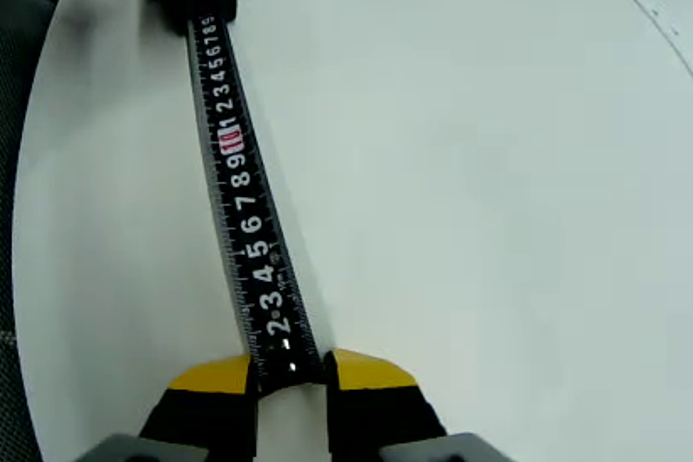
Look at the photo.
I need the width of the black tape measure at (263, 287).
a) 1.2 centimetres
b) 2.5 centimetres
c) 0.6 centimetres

b

